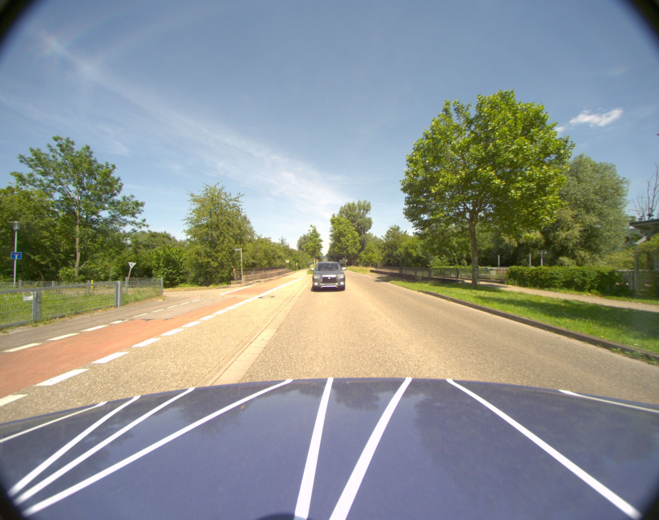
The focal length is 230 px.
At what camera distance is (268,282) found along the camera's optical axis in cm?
1915

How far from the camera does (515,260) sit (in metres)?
33.5

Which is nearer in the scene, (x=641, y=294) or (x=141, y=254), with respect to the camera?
(x=641, y=294)

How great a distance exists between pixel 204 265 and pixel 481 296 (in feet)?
69.4

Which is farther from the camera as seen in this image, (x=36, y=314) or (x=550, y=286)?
(x=550, y=286)

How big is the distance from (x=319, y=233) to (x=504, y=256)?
3735 centimetres

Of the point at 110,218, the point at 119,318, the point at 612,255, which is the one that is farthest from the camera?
the point at 612,255

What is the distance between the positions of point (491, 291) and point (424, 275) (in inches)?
181

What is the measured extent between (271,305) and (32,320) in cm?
691

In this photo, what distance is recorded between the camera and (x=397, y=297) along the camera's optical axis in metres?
11.5

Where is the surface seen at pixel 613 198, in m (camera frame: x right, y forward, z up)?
(29.57, 24.19, 6.70)

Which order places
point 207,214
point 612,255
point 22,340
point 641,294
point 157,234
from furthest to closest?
1. point 157,234
2. point 612,255
3. point 207,214
4. point 641,294
5. point 22,340

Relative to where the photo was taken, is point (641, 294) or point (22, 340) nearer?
point (22, 340)

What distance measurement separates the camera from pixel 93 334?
20.4ft

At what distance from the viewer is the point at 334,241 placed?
68.1m

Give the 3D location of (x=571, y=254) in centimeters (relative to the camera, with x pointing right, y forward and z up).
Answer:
(2755, 2654, 97)

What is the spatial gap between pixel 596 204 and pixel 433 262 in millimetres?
18496

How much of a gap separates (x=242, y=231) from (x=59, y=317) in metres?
15.8

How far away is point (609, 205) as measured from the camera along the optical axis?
967 inches

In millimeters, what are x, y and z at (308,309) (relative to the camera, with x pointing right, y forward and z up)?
(-815, 8410, -1690)

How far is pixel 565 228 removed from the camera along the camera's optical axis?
2634cm

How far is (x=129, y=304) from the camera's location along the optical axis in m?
10.1

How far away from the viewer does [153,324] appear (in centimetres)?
698
